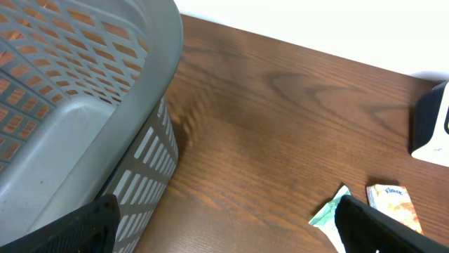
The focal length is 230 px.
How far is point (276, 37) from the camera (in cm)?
48.2
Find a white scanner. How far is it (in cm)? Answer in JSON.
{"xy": [431, 130], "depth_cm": 35.5}
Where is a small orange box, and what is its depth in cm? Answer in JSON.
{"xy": [394, 204], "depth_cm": 32.9}
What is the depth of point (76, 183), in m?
0.12
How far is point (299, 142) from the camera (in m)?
0.40
